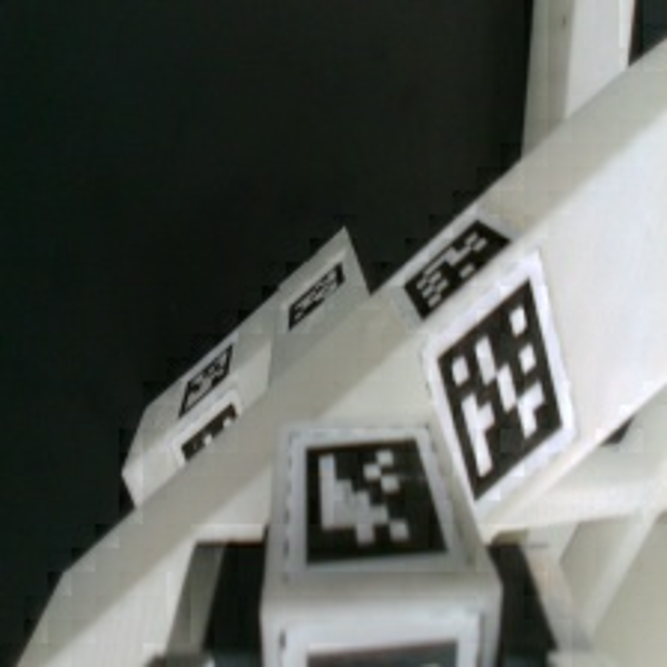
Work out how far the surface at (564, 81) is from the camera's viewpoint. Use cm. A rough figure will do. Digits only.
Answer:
16
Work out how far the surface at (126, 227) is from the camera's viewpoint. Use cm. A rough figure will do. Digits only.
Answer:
18
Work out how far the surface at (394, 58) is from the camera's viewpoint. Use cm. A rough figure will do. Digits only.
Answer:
17
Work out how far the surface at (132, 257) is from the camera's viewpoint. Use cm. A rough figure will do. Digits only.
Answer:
18
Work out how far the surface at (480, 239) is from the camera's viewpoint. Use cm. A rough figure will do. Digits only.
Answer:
9
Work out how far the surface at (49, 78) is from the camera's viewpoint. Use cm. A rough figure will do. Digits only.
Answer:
17
